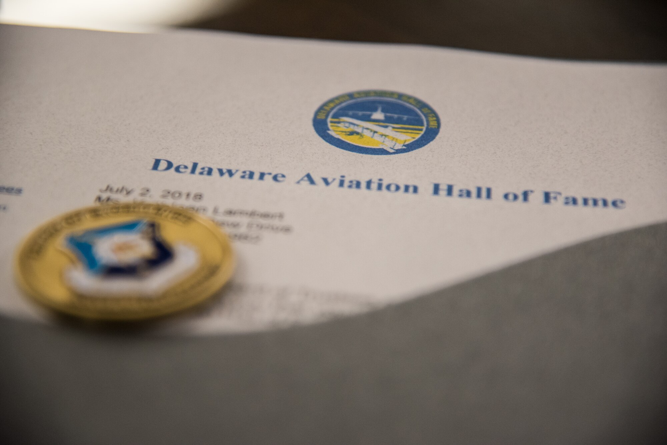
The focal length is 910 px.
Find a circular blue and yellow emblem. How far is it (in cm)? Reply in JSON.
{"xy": [377, 122], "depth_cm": 23.1}
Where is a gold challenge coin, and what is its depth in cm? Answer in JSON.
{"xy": [123, 260], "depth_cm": 17.6}
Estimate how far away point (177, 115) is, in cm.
23.1
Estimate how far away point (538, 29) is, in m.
0.285
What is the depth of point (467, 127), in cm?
23.0
